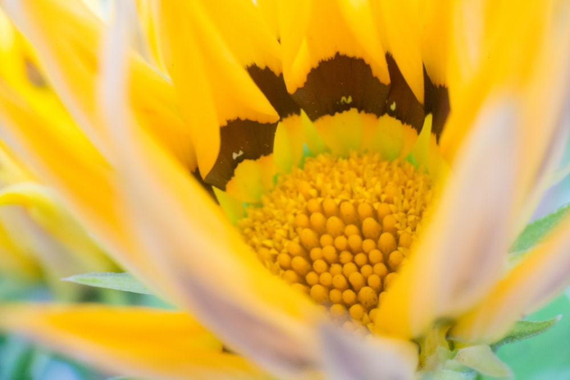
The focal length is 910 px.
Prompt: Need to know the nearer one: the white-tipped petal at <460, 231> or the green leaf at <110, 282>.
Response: The nearer one is the white-tipped petal.

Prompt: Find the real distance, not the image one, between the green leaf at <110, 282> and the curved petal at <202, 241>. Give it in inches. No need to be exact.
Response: Somewhere around 1in.

